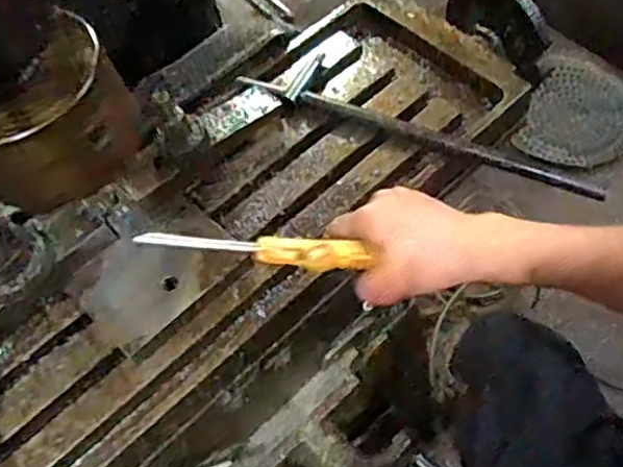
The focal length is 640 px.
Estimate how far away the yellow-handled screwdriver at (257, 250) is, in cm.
42.3
